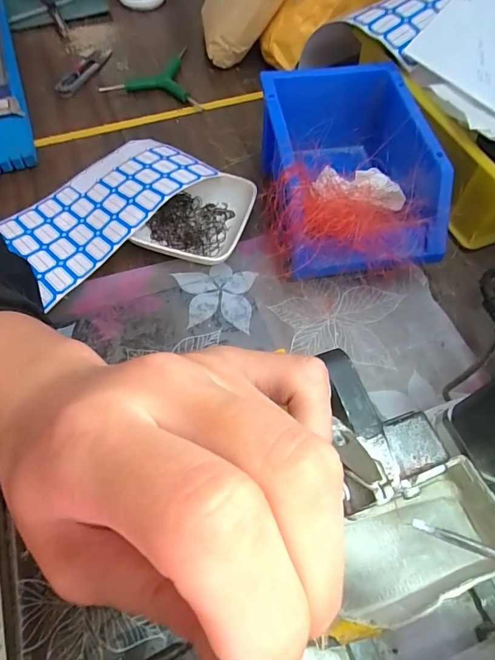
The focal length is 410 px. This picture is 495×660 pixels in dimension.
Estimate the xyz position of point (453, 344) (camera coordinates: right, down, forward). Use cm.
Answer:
(15.8, 1.1, 31.4)

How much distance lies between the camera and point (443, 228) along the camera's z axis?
1.009 feet

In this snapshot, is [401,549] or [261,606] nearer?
[261,606]

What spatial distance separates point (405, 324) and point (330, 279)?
0.229 feet

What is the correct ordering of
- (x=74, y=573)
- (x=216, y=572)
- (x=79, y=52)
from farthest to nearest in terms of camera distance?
(x=79, y=52) → (x=74, y=573) → (x=216, y=572)

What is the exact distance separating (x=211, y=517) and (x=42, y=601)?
23.7cm

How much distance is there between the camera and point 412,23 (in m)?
0.361

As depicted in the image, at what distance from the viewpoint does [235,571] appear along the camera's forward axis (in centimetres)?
6.2

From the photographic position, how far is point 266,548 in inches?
2.58

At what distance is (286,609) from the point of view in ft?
0.216

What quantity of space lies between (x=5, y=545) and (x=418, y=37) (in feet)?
1.599

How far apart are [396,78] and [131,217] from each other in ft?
0.846

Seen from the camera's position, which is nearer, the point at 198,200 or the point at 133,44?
the point at 198,200

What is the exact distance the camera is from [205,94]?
0.465 metres

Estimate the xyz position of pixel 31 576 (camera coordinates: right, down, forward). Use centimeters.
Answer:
(-12.5, 14.3, 23.6)

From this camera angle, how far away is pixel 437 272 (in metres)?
0.348

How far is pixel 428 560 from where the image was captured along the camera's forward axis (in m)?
0.221

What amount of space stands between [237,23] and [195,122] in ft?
0.399

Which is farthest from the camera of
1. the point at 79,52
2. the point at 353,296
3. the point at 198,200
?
the point at 79,52

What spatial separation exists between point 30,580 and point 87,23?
638 mm

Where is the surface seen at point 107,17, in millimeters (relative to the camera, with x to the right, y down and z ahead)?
(-189, -420, 549)

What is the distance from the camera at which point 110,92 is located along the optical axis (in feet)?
1.520
